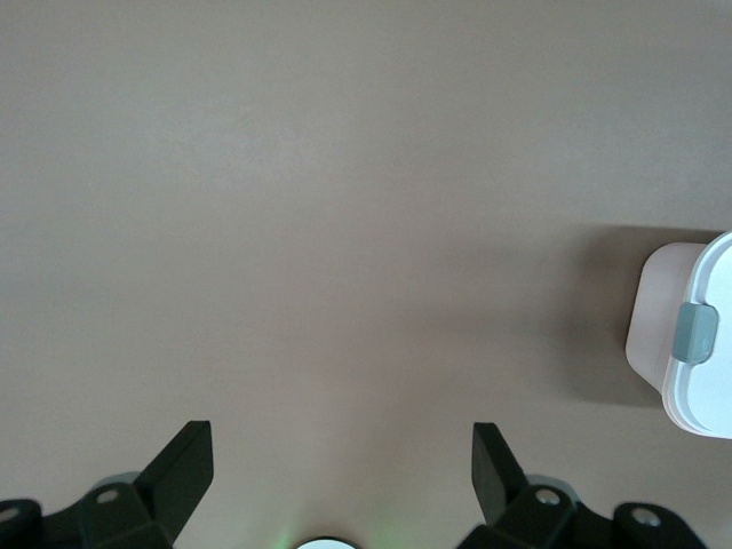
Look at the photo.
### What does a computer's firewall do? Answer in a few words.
Blocks unwanted network traffic

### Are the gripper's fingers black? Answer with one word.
Yes

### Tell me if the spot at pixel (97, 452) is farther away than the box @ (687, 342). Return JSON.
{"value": true}

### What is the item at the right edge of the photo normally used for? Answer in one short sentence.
It is normally used for storing things, such as food.

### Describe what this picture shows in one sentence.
A robot gripper's two black fingers reach in from the bottom of the view over a plain greyish surface, with a white lidded container at the right edge.

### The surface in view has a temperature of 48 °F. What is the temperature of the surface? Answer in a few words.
48 °F

